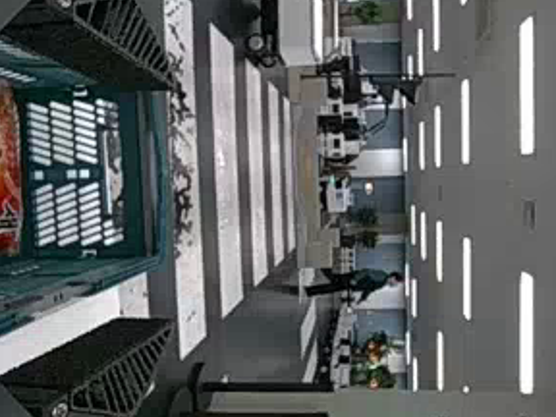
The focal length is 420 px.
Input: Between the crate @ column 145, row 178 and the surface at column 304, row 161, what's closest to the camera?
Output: The crate @ column 145, row 178
